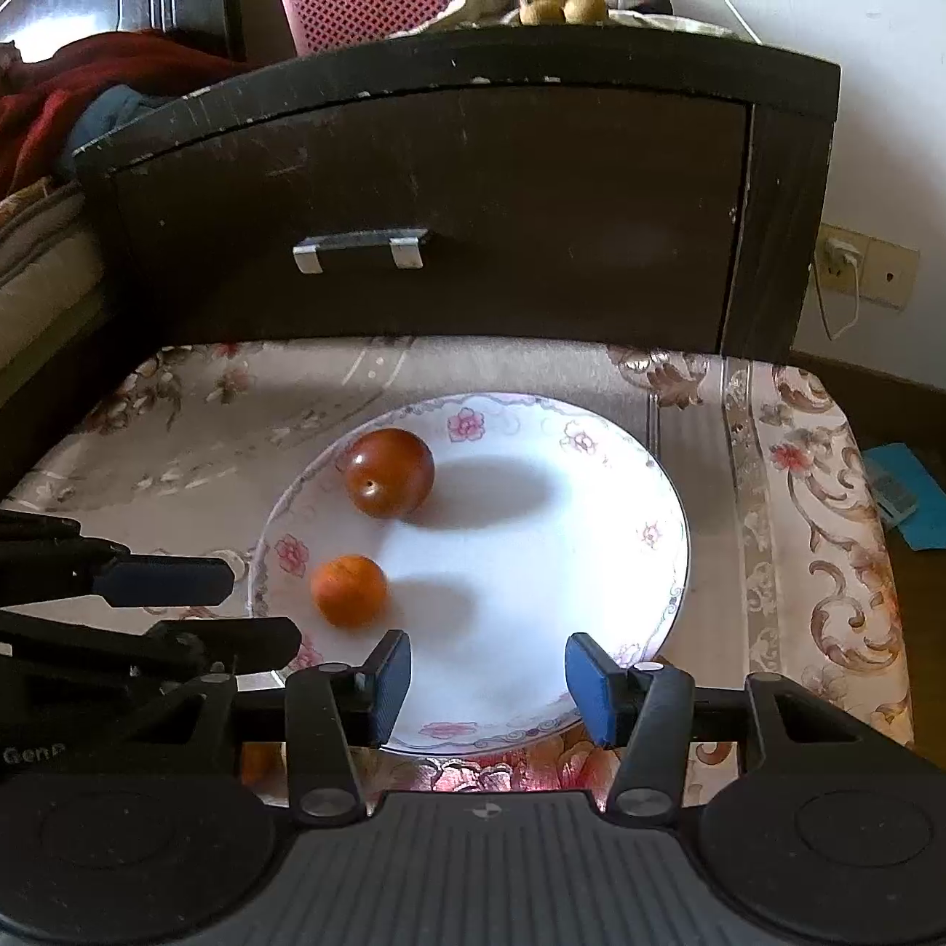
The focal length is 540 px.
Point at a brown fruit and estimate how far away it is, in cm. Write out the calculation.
Position in the image: (391, 464)
Edge pixels: (344, 473), (434, 473)
Size in the image = 434 - 344 = 90 px
Real size ≈ 4.1 cm
Distance from the camera = focal length · real size / size in the image = 540 · 4.1 / 90 = 24.6 cm
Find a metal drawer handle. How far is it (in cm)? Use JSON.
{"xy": [404, 241], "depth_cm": 29.1}
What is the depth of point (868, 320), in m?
0.583
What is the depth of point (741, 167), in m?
0.221
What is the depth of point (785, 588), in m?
0.216
